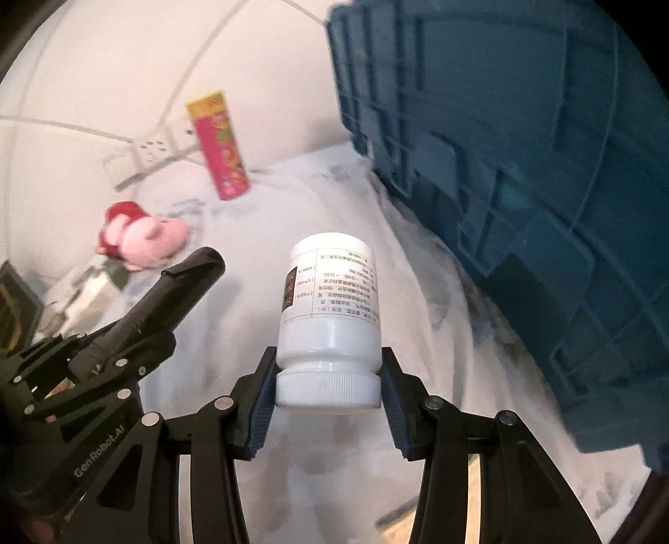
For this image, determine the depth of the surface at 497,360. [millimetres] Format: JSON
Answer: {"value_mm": 200}
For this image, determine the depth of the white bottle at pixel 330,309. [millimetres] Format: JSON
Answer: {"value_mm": 100}
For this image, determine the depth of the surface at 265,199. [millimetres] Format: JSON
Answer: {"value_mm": 424}
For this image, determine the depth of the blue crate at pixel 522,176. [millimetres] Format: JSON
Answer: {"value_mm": 106}
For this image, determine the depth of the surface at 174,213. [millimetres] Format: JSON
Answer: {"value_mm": 454}
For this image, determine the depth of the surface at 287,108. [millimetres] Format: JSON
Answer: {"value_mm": 467}
